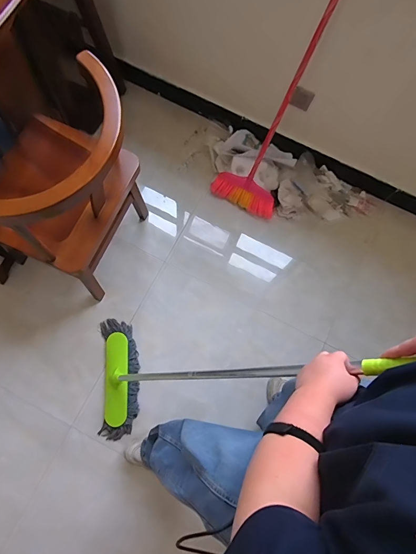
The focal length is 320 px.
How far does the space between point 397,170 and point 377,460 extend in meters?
1.46

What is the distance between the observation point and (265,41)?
4.160 feet

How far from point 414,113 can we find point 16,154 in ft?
4.56

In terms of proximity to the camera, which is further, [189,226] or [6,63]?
[189,226]

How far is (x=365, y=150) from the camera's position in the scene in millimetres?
1435

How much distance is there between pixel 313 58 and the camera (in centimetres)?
121.6

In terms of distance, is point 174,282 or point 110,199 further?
point 174,282

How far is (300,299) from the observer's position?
139.9 centimetres

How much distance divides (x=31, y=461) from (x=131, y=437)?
0.40m

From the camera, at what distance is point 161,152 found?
1547 millimetres

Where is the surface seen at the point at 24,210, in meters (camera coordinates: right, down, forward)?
(-0.411, -0.138, 0.691)

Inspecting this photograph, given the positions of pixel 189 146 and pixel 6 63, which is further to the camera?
pixel 189 146

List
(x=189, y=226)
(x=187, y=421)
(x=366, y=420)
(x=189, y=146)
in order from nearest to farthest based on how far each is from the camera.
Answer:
(x=366, y=420) < (x=187, y=421) < (x=189, y=146) < (x=189, y=226)

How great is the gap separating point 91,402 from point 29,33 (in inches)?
52.07

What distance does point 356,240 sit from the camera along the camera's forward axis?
1517 millimetres

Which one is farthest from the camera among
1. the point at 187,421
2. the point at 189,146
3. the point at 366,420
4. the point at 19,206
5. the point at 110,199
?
the point at 189,146

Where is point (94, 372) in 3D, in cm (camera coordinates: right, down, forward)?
(-46.1, 39.4, 120.6)

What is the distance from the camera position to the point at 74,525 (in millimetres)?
1020

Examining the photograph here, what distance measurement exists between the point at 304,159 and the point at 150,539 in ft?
5.49

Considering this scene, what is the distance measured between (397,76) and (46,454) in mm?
1825

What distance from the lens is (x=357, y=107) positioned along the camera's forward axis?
4.284 ft

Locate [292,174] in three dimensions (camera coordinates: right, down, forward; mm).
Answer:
(362, -436, 1517)

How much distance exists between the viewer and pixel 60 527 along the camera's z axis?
100.7 centimetres
